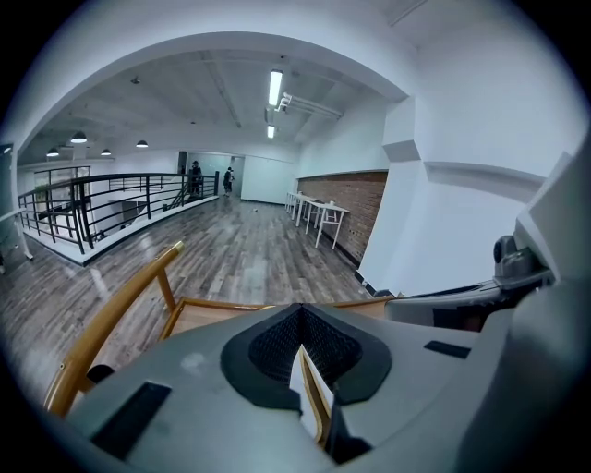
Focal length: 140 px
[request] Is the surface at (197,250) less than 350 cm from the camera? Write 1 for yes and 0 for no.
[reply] 1
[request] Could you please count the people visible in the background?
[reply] Two people
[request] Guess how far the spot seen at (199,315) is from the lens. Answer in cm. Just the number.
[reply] 25
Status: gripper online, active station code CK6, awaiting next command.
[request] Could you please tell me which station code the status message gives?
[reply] CK6
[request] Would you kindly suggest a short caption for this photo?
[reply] Gripper view of a spacious wood-floored room
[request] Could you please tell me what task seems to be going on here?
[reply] A gripper is being held or moved near a wooden-framed object in a large open room, with no clear task visible yet.
